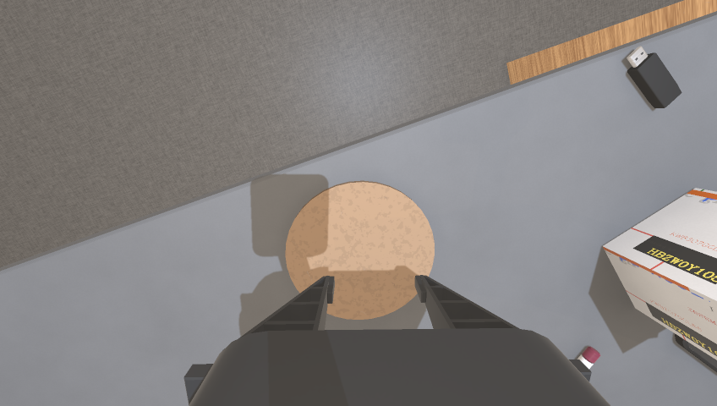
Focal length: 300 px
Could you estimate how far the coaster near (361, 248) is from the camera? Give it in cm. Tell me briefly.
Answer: Relative to the camera, the coaster near (361, 248) sits at a depth of 18.0cm.
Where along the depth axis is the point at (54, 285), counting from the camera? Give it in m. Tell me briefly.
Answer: The point at (54, 285) appears at a camera distance of 0.180m.
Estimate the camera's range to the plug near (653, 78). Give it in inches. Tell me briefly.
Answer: In camera coordinates, the plug near (653, 78) has a depth of 6.3in.
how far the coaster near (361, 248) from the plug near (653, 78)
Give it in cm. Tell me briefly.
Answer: The coaster near (361, 248) and the plug near (653, 78) are 18.4cm apart.
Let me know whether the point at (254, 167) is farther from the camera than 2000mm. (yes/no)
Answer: No
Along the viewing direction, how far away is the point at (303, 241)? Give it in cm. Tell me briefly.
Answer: From where the picture was taken, the point at (303, 241) is about 17.7cm away.
